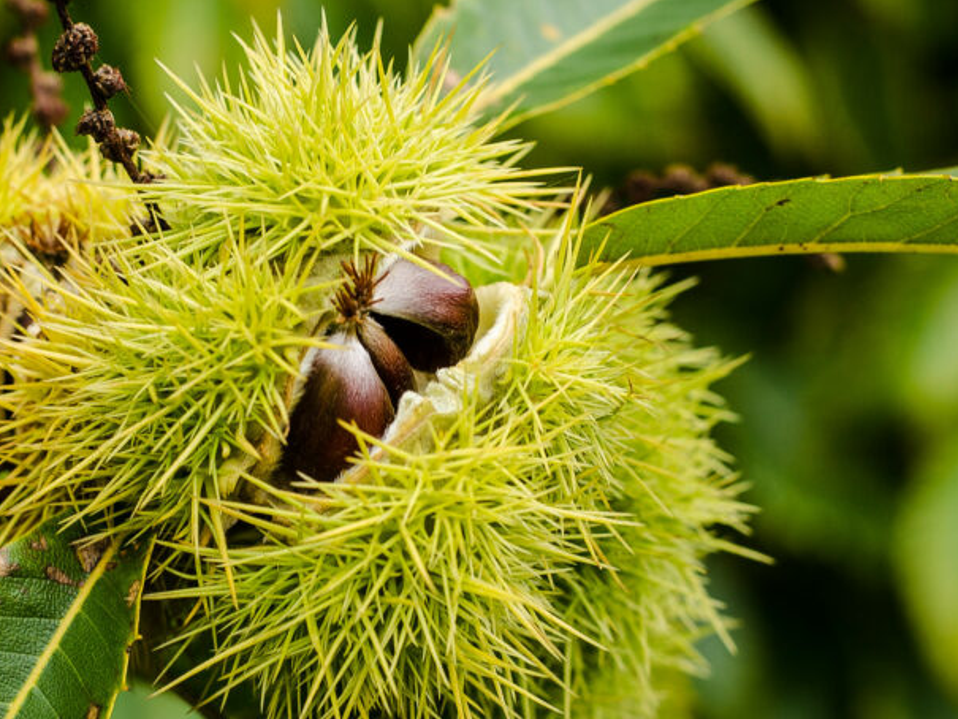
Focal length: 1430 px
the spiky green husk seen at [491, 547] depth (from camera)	6.0in
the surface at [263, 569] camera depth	6.0in
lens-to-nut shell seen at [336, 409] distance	6.2in
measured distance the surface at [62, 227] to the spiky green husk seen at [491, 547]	2.6in
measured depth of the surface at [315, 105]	6.2in
